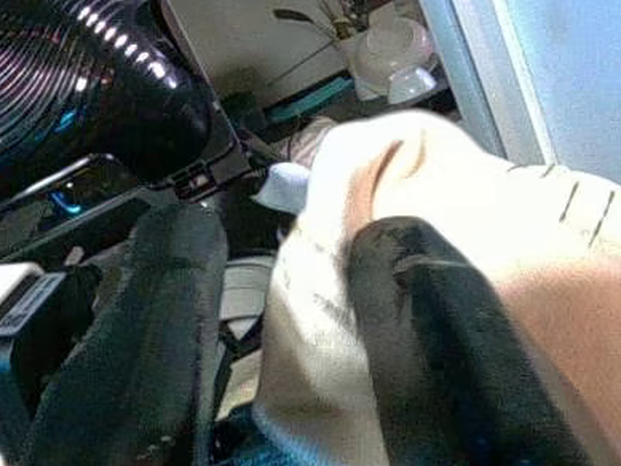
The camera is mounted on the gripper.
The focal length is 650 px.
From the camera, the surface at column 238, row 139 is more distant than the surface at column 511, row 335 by 0.713 m.
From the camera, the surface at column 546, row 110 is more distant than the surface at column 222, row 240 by 0.234 m.
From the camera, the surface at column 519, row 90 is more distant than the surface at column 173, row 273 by 0.262 m.
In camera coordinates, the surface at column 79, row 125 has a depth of 0.693 m.
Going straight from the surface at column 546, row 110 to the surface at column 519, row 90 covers 0.018 m.
